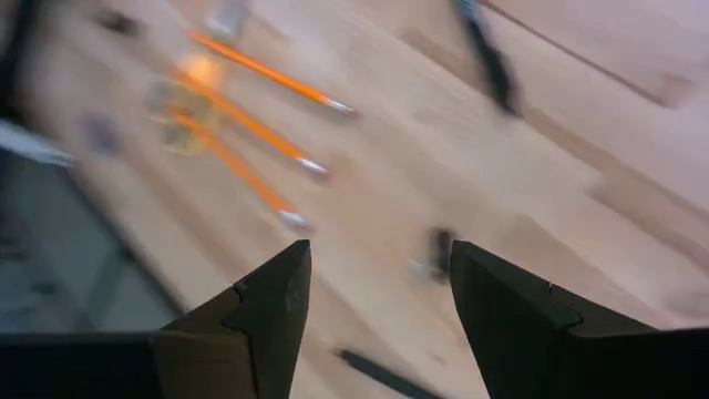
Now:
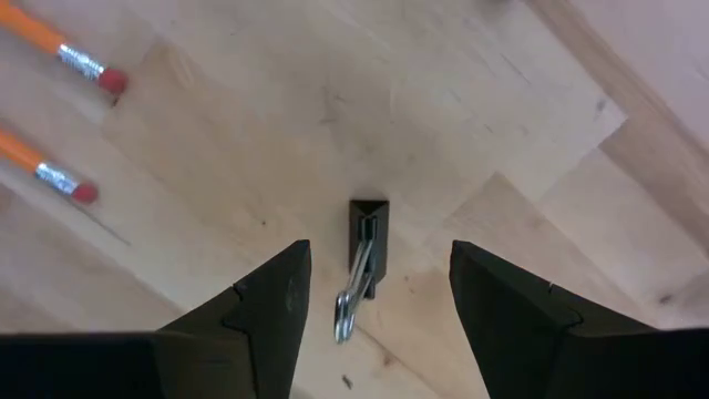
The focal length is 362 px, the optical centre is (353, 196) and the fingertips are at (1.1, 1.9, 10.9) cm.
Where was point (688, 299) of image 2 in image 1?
[690, 305]
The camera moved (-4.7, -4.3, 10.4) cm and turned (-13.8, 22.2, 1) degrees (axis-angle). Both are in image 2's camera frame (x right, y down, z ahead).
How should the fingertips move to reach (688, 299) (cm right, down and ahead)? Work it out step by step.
Match in image 1: (690, 305)
Lens distortion: small
With the camera's turn undone = (690, 305) rotated by (13.8, -22.2, -1) degrees = (484, 197)
Parallax in x = 484 - 688 = -204 px
Pixels from centre = 484 - 353 = 131 px
Depth = (focal length * move right - pixels from centre * move ahead) / parallax = (362 * (-4.7) - 131 * 10.4) / (-204) = (-1701.4 - 1362.4) / (-204) = -3063.8 / (-204) = 15.0 cm
Right of the camera ~ 14.1 cm
Down from the camera ~ 4.3 cm
From the fingertips = (right, down, depth) - fingertips = (14.1, 4.3, 15.0) - (1.1, 1.9, 10.9) = (13.0, 2.4, 4.1) cm
Is that point where the fingertips would close? no
